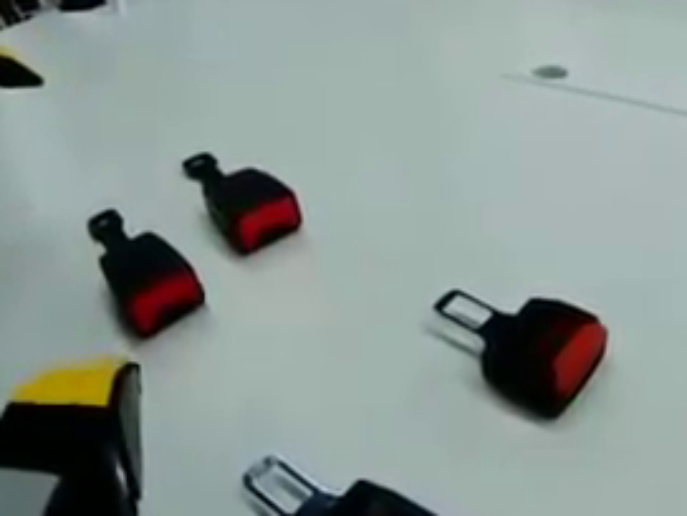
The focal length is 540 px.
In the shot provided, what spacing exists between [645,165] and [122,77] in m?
0.69

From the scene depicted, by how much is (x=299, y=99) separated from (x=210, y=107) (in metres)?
0.10

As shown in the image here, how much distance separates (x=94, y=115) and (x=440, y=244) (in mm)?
481

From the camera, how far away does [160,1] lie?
1.19 m

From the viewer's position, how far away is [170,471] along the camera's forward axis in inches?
9.05

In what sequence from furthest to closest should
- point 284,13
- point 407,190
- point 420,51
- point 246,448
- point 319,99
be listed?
point 284,13 > point 420,51 > point 319,99 > point 407,190 > point 246,448

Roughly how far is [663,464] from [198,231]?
323 millimetres

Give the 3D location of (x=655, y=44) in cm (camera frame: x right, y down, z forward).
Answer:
(41.1, -26.8, 57.3)

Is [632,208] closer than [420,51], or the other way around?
[632,208]

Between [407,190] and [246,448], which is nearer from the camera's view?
[246,448]

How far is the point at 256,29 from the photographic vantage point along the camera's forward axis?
2.681 feet

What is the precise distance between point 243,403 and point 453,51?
0.52 m

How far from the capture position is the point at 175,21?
3.142 ft

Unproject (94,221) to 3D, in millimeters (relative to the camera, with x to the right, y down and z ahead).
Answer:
(-197, -20, 390)

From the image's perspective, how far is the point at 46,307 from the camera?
0.33 m

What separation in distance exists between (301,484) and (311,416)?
38mm

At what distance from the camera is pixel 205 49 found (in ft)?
2.47

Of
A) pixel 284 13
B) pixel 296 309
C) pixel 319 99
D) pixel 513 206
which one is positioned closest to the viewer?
pixel 296 309

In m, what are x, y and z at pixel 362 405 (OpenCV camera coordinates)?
(0.007, 0.071, 0.249)

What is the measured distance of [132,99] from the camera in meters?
0.62

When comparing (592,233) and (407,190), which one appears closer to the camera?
(592,233)

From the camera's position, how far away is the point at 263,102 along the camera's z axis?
556 millimetres

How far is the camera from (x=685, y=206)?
31.8cm
